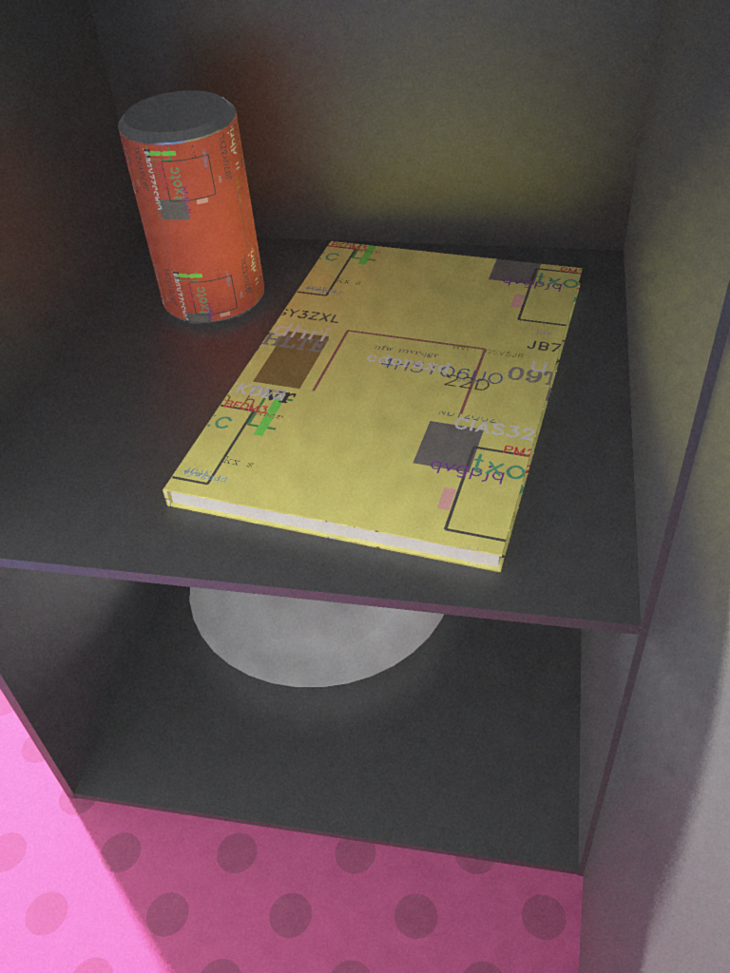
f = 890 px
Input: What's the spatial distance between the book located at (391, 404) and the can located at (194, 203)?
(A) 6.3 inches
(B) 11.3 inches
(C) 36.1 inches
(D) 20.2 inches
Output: A
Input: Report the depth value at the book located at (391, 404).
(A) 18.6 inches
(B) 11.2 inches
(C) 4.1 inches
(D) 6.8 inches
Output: A
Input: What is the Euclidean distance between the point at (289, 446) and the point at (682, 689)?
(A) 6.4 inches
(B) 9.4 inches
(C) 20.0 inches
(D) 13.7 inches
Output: B
